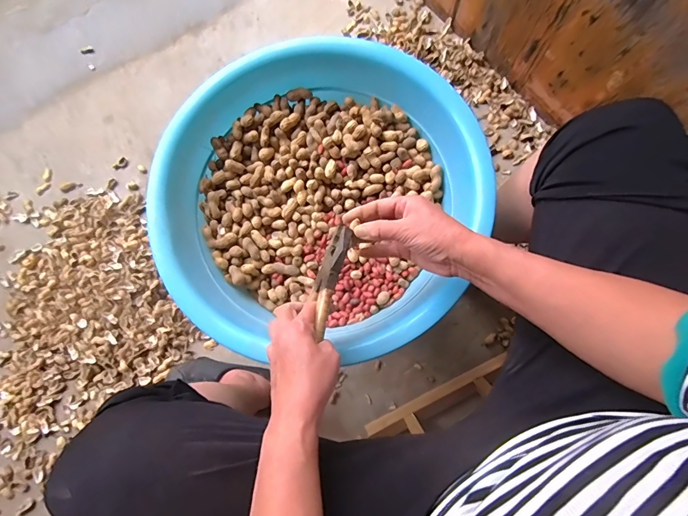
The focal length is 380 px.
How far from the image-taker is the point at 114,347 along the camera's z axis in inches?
30.16

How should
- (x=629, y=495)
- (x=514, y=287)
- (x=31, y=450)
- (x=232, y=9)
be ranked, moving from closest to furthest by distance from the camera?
(x=629, y=495) < (x=514, y=287) < (x=31, y=450) < (x=232, y=9)

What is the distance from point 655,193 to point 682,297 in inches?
4.37

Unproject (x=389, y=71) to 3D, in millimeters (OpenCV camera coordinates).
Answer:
(66, -268, 553)

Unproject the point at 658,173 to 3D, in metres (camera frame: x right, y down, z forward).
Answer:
(0.293, -0.078, 0.358)

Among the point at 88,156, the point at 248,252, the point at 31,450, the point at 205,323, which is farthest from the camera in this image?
the point at 88,156

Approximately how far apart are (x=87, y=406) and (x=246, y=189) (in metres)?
0.568

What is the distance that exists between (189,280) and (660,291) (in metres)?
0.490

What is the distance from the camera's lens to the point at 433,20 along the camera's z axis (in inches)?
38.49

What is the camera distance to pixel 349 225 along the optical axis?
42.8 cm

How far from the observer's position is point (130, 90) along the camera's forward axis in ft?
3.072

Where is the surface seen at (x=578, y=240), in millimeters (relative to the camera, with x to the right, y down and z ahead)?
(236, -18, 386)

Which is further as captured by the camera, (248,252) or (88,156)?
(88,156)

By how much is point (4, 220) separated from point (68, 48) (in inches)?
18.38

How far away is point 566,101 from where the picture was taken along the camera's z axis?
826 millimetres

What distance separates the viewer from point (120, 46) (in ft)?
3.205

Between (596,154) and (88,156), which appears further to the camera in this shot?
(88,156)

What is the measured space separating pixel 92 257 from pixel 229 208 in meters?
0.424

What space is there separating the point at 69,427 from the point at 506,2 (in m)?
1.231

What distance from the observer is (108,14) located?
3.297ft

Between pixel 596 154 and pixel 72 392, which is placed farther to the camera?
pixel 72 392

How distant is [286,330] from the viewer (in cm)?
37.3

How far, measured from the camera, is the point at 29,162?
0.892m
